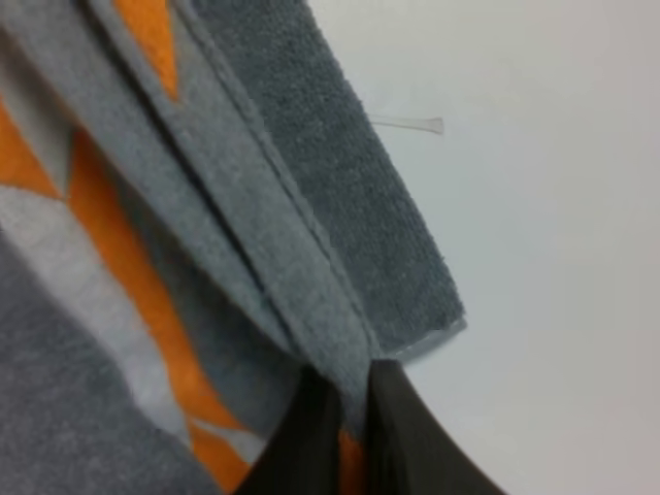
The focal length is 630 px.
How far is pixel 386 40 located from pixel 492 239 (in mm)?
82

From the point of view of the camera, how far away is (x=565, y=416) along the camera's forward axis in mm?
251

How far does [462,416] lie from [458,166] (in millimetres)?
95

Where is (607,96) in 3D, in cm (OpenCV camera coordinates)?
(10.4, -5.7, 23.9)

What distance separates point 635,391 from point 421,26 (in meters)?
0.168

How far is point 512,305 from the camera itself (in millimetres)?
241

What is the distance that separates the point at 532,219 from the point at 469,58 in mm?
64

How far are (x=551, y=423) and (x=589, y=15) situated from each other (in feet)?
0.511

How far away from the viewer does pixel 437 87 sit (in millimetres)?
225

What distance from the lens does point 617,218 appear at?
0.247 metres

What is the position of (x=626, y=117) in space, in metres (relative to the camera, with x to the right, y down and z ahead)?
(0.112, -0.050, 0.242)

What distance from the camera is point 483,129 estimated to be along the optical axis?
23.1 centimetres

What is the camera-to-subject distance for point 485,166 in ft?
0.763

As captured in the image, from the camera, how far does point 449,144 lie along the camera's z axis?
229 mm

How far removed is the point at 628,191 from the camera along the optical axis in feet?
0.809

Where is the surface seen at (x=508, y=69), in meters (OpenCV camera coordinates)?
(0.064, -0.065, 0.229)

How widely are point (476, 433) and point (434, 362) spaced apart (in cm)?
3.4

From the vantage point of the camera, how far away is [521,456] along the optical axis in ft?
0.819
